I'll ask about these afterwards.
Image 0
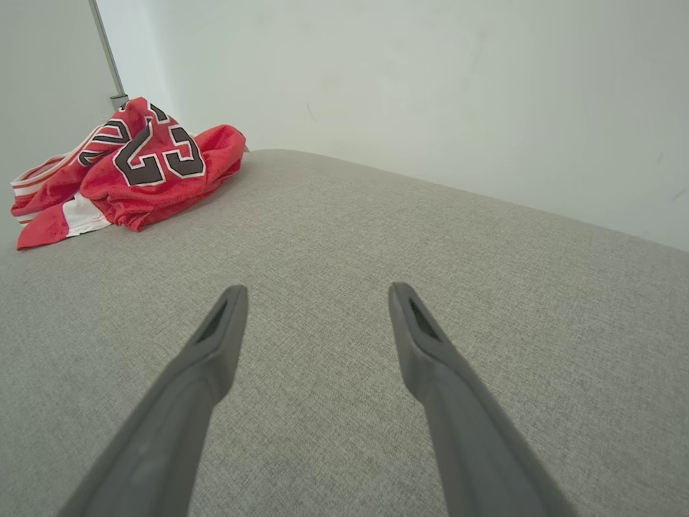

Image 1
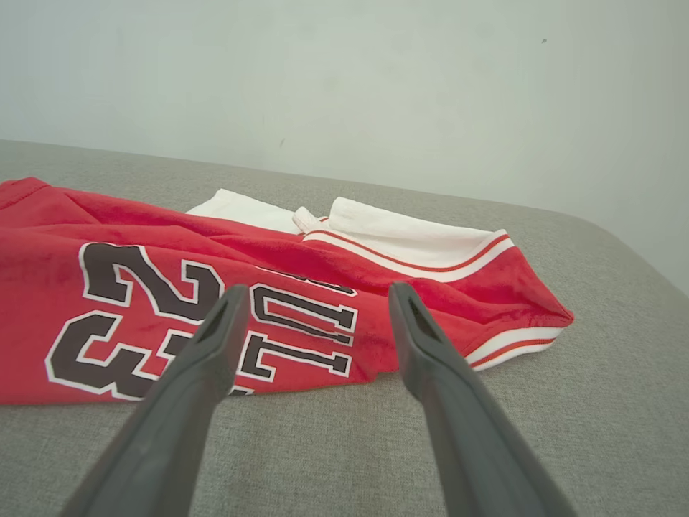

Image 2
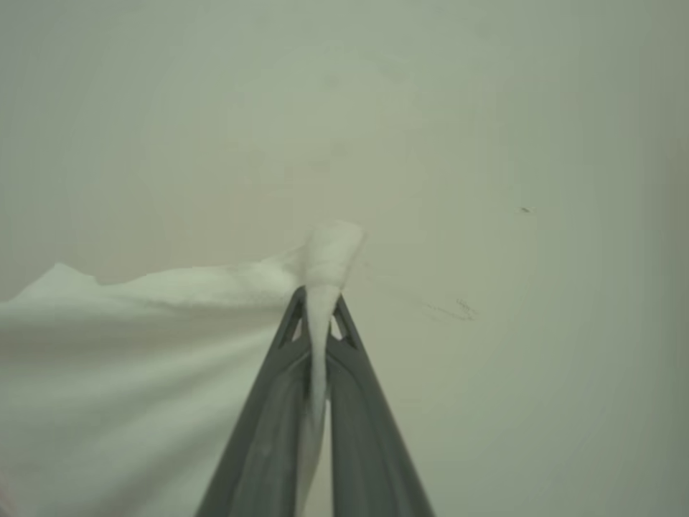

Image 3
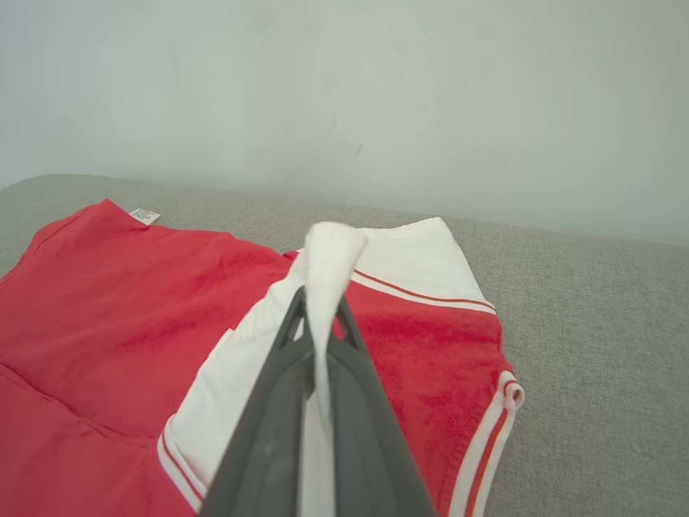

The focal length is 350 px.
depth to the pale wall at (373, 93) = 445 millimetres
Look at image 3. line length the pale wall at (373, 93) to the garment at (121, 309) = 368 millimetres
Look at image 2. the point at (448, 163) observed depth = 390 millimetres
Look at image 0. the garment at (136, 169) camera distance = 331 millimetres
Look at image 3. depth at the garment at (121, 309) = 265 millimetres
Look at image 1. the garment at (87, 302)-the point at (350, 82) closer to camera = the garment at (87, 302)
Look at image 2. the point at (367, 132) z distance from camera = 386 millimetres
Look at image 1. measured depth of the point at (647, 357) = 250 millimetres
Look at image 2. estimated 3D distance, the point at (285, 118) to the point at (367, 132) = 88 millimetres
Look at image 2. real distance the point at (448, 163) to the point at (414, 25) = 159 millimetres
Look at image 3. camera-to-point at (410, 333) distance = 230 millimetres
